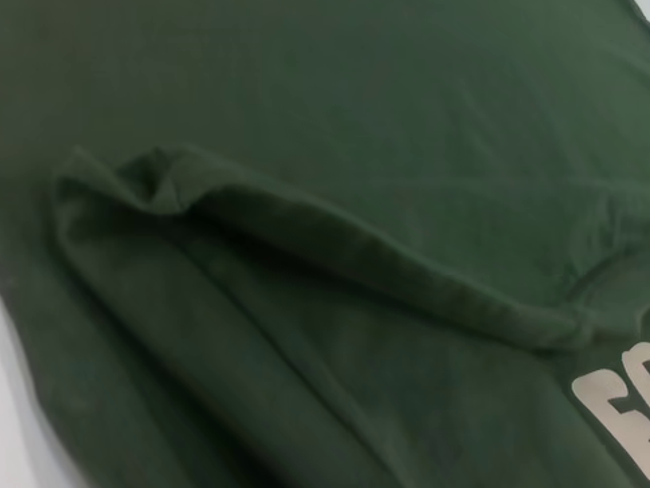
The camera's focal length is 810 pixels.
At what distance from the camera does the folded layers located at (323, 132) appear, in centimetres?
Around 33.2 centimetres.

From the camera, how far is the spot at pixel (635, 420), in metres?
Depth: 0.309 metres.

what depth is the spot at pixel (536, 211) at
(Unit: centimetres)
Roughly 36.7 centimetres from the viewpoint.

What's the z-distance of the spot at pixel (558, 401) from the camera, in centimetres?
Maybe 29.2 centimetres.

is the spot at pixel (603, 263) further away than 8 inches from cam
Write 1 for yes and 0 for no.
1

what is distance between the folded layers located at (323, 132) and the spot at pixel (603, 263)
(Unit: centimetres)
Looks like 14.2 centimetres.

